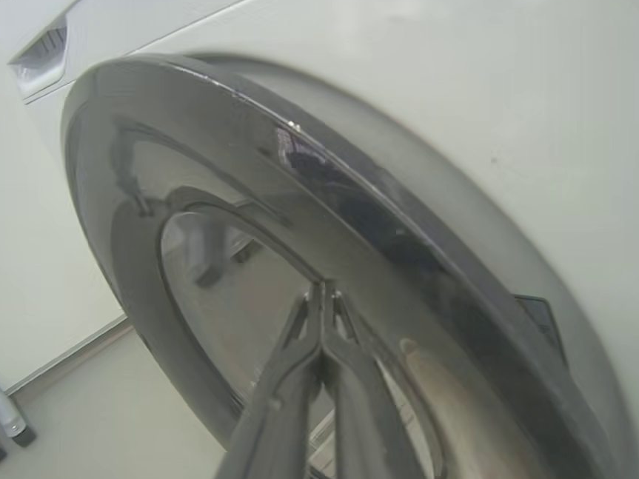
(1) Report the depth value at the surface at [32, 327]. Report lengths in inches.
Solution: 38.8 inches
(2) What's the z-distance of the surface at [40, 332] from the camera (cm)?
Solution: 99.9 centimeters
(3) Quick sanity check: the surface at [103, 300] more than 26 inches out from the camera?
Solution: yes
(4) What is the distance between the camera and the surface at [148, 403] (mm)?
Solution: 881 millimeters
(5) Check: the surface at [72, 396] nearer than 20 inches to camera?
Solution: no
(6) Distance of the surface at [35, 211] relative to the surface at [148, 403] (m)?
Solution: 0.570 meters
